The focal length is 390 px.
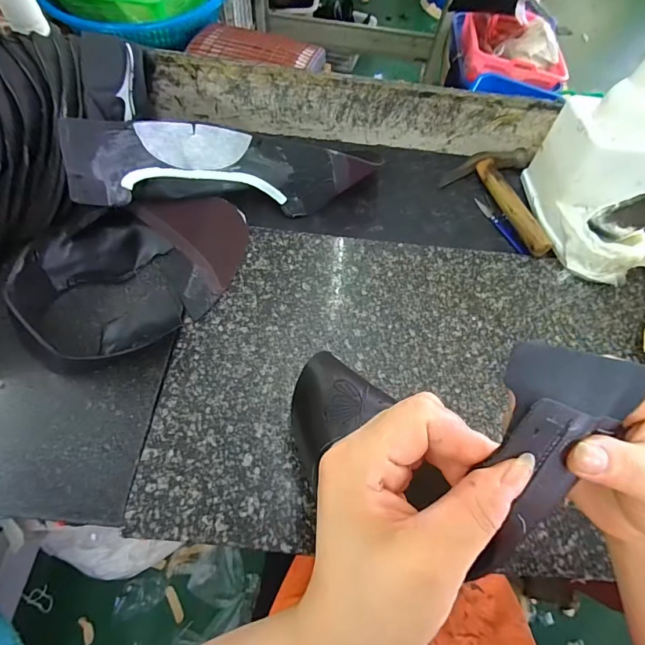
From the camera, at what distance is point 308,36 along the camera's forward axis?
1.64 m

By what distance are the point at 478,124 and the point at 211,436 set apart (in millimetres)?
541

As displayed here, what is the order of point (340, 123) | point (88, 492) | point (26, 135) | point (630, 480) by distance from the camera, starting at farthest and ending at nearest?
point (340, 123) → point (26, 135) → point (88, 492) → point (630, 480)

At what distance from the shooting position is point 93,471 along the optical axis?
355 millimetres

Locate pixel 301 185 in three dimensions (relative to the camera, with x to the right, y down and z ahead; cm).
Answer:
(-2.6, -17.1, 49.2)

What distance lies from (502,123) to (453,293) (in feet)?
0.92

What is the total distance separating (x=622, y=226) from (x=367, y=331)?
0.33 meters

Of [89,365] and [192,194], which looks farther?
[192,194]

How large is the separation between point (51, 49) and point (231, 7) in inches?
45.72

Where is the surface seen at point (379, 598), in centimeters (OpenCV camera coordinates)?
(2.1, 9.9, 14.2)

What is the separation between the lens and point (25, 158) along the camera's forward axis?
39.8 centimetres

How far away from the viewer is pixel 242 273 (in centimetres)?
45.9

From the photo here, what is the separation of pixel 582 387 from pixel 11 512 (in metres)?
0.44

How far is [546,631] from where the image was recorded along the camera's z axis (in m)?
0.92

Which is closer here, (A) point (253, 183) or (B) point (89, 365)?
(B) point (89, 365)

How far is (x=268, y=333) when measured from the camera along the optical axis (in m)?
0.43

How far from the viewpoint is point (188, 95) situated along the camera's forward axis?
551mm

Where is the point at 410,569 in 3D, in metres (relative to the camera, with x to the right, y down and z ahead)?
(0.032, 0.089, 0.141)

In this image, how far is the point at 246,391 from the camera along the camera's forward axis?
15.57 inches

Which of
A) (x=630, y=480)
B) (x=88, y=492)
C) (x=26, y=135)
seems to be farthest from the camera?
(x=26, y=135)

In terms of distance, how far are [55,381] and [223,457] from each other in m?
0.19

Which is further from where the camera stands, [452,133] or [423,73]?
[423,73]

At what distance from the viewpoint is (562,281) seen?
482 mm
